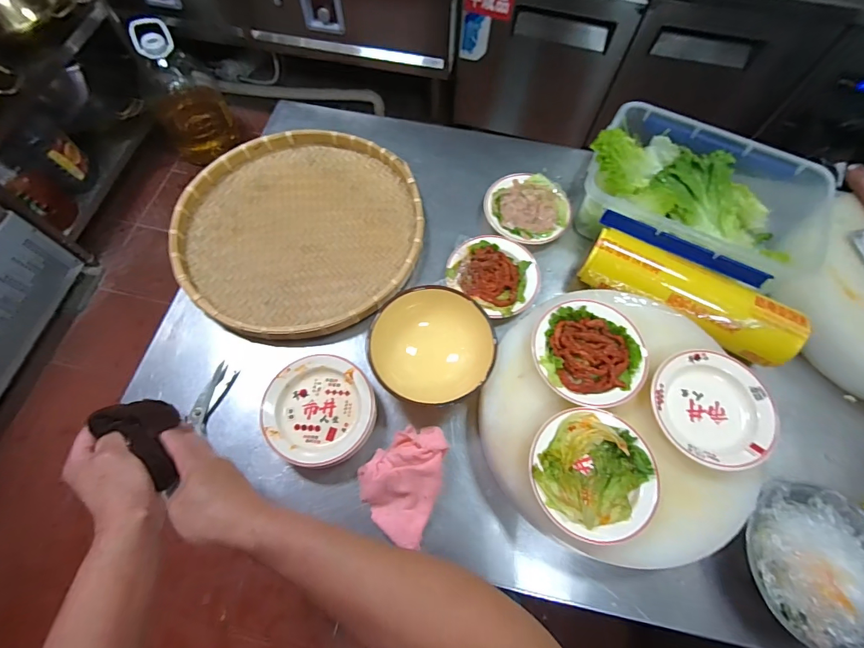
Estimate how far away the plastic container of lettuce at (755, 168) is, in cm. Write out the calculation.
Endpoints: (588, 163), (830, 219)
Real span ≈ 45.4 cm
Apparent span = √((830 - 588)² + (219 - 163)²) = 248 px
Focal length ≈ 410 px
Depth = focal length · real span / apparent span = 410 · 45.4 / 248 = 75.1 cm
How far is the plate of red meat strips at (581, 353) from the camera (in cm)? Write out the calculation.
Endpoints: (531, 352), (647, 352)
Real span ≈ 16.8 cm
Apparent span = 647 - 531 = 116 px
Depth = focal length · real span / apparent span = 410 · 16.8 / 116 = 59.4 cm
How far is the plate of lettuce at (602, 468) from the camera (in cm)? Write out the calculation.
Endpoints: (594, 408), (595, 544)
Real span ≈ 17.4 cm
Apparent span = √((595 - 594)² + (544 - 408)²) = 136 px
Depth = focal length · real span / apparent span = 410 · 17.4 / 136 = 52.5 cm
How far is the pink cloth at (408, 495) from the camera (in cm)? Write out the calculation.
Endpoints: (438, 427), (395, 545)
Real span ≈ 17.5 cm
Apparent span = √((438 - 395)² + (545 - 427)²) = 126 px
Depth = focal length · real span / apparent span = 410 · 17.5 / 126 = 56.9 cm
